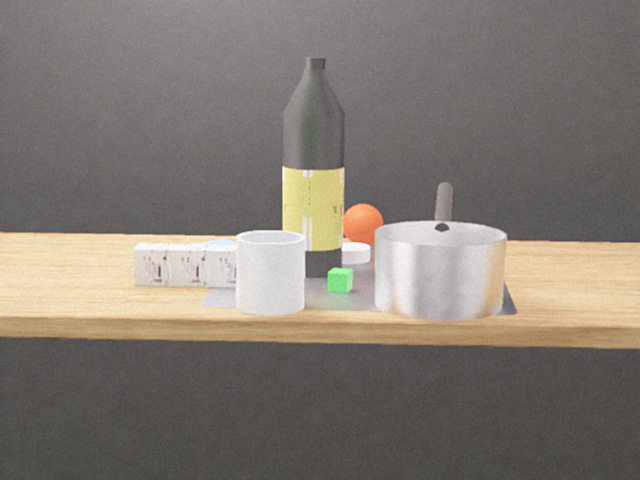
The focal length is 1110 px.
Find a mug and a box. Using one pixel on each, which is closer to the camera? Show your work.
Mug: pixel (270, 272), depth: about 137.8 cm
Box: pixel (185, 265), depth: about 152.3 cm
Compare the depths: 137.8 < 152.3
Answer: mug
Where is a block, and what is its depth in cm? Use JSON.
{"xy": [340, 280], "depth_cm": 150.4}
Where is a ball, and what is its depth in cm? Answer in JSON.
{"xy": [361, 224], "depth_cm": 178.6}
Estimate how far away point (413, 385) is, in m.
2.21
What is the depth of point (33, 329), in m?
1.38
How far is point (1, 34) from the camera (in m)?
2.10
